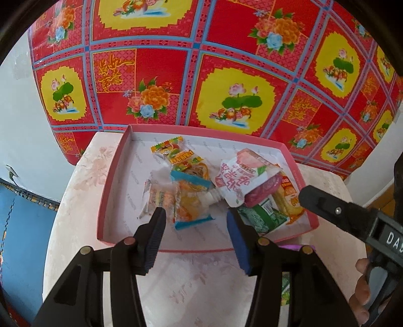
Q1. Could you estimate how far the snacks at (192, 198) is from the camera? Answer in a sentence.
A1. It's about 16.6 centimetres away.

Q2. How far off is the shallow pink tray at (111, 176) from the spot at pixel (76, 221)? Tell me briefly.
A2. Looks like 7.4 centimetres.

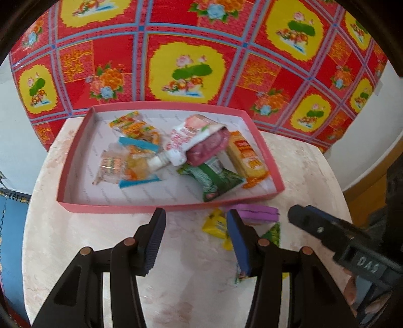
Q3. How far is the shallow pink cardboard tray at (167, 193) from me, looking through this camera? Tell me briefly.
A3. Roughly 18.0 centimetres from the viewpoint.

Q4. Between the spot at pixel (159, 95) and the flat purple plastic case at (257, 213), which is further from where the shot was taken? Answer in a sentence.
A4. The spot at pixel (159, 95) is the farther one.

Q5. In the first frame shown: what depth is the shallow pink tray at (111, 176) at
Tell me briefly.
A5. Approximately 16.0 centimetres.

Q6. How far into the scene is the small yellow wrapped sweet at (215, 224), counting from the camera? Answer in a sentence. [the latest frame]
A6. It's roughly 15.7 centimetres from the lens.

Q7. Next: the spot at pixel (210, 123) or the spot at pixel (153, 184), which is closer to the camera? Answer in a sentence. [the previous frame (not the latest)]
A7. The spot at pixel (153, 184) is nearer.

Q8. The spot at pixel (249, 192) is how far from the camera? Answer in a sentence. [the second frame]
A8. The spot at pixel (249, 192) sits about 20.4 centimetres away.

